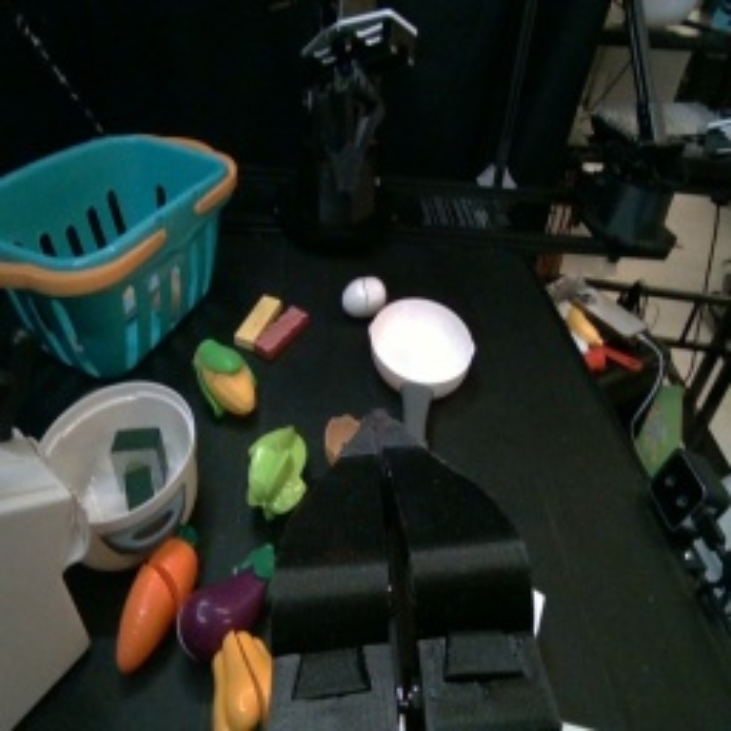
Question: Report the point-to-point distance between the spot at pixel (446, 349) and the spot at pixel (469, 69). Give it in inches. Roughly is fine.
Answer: 18

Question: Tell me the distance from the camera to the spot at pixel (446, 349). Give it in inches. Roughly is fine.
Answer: 19

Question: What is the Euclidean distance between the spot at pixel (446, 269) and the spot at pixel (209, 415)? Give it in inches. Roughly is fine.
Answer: 14

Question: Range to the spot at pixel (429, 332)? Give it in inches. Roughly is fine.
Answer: 20

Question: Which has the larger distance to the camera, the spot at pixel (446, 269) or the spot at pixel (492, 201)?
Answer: spot at pixel (492, 201)

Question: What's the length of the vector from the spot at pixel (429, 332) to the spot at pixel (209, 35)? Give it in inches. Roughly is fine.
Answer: 20

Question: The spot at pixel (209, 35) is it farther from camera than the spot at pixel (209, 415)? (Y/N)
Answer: Y

